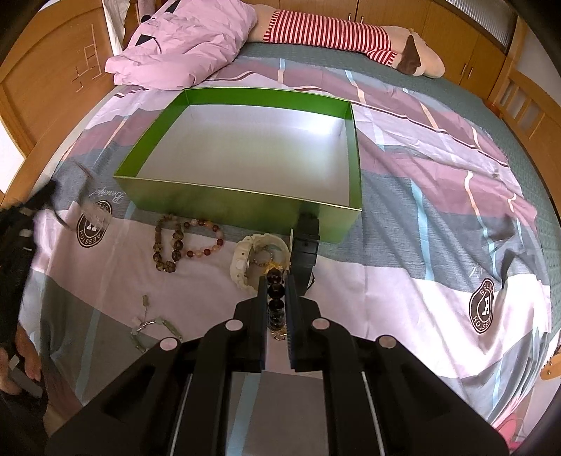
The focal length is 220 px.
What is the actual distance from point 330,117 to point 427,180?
19.2 cm

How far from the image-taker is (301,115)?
308mm

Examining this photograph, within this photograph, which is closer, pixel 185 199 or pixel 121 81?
pixel 185 199

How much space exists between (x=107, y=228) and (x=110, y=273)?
0.235 ft

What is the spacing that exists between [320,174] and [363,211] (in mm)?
77

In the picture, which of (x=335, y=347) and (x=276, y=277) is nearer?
(x=335, y=347)

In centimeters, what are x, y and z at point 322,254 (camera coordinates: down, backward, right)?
(2.8, -23.4, 4.8)

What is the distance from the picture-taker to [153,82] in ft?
1.240

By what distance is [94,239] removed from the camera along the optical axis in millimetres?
230

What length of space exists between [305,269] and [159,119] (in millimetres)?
284

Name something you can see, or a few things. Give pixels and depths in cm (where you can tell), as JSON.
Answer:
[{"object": "striped plush toy", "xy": [350, 35]}, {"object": "pink quilt", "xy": [182, 46]}, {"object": "patterned bed sheet", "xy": [438, 210]}, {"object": "black watch", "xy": [306, 245], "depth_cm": 17.0}, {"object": "dark bead bracelet", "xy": [276, 294]}, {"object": "open green box", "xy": [245, 203], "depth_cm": 20.0}]

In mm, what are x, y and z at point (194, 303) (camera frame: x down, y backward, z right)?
(78, -204, -88)

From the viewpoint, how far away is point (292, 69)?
459mm

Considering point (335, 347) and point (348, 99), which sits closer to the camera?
point (335, 347)

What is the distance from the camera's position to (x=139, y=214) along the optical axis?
25.1cm

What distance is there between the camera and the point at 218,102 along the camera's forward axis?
1.001ft

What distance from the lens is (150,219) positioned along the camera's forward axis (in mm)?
248

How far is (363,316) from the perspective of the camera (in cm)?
20.1
